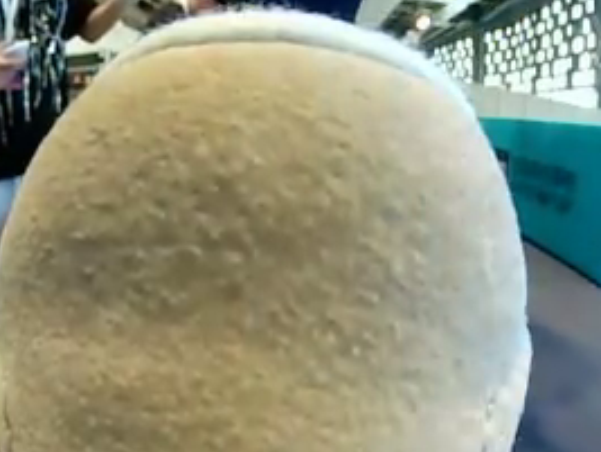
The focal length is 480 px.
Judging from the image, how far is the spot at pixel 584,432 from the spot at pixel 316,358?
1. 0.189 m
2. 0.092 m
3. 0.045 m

1

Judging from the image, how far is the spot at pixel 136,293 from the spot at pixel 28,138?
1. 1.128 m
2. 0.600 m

1

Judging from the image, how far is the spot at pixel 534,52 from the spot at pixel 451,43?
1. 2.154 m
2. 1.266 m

2

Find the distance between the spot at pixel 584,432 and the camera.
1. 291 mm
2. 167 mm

2

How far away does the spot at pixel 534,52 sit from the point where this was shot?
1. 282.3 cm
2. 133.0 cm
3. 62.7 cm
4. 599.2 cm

4

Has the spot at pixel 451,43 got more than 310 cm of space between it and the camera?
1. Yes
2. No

1

